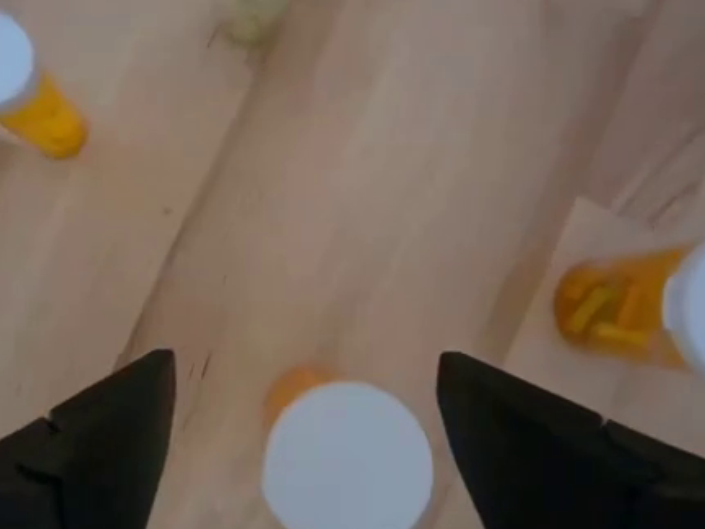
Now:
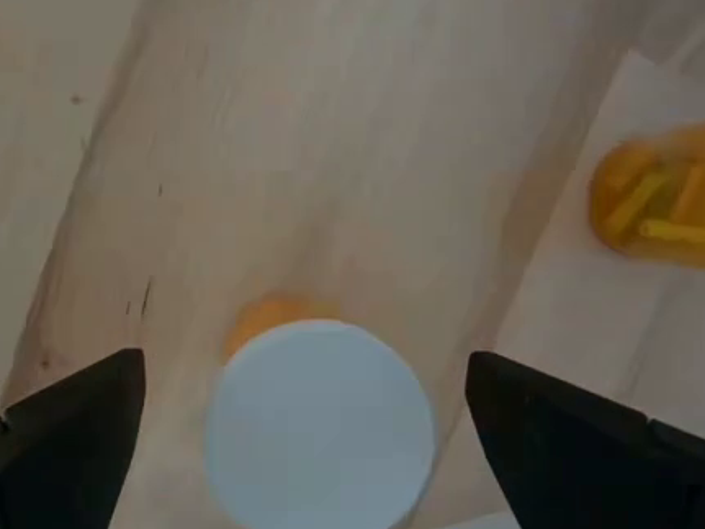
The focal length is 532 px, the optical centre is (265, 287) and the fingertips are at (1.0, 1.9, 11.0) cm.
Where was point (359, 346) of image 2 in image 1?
[377, 398]
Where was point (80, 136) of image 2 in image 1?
[168, 236]
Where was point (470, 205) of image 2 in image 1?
[461, 305]
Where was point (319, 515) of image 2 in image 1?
[346, 523]
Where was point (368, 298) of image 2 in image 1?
[379, 372]
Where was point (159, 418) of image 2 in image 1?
[209, 461]
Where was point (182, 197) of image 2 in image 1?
[241, 285]
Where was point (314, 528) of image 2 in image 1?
out of view
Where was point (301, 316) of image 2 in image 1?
[331, 380]
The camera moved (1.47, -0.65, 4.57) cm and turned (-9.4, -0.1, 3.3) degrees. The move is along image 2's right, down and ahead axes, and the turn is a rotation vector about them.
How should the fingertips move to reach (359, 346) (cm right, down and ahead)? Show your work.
Match in image 1: (377, 398)
Lens distortion: small
With the camera's turn undone = (377, 398) rotated by (9.4, 0.1, -3.3) degrees = (379, 303)
Shift in y = 303 - 346 = -43 px
Pixels from centre = 303 - 287 = 16 px
Depth = (focal length * move down - pixels from centre * move ahead) / shift = (532 * (-0.65) - 16 * 4.57) / (-43) = (-345.8 - 73.12) / (-43) = -418.92 / (-43) = 9.7 cm
Right of the camera = (x - centre x) * depth / focal length = (359 - 265) * 9.7 / 532 = 1.7 cm
Down from the camera = (y - centre y) * depth / focal length = (346 - 287) * 9.7 / 532 = 1.1 cm
Offset = (right, down, depth) - fingertips = (1.7, 1.1, 9.7) - (1.0, 1.9, 11.0) = (0.7, -0.8, -1.3) cm
Between the fingers? maybe
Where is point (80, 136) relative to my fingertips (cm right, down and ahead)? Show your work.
Match in image 1: (168, 236)
Lens distortion: small
With the camera's turn undone = (168, 236) rotated by (9.4, 0.1, -3.3) degrees = (161, 152)
Shift in x = 161 - 80 = 81 px
Pixels from centre = 161 - 265 = -104 px
Depth = (focal length * move right - pixels from centre * move ahead) / shift = (532 * 1.47 - (-104) * 4.57) / 81 = (782.04 - (-475.28)) / 81 = 1257.32 / 81 = 15.5 cm
Right of the camera = (x - centre x) * depth / focal length = (80 - 265) * 15.5 / 532 = -5.4 cm
Down from the camera = (y - centre y) * depth / focal length = (136 - 287) * 15.5 / 532 = -4.4 cm
Offset = (right, down, depth) - fingertips = (-5.4, -4.4, 15.5) - (1.0, 1.9, 11.0) = (-6.4, -6.3, 4.5) cm
Between the fingers? no
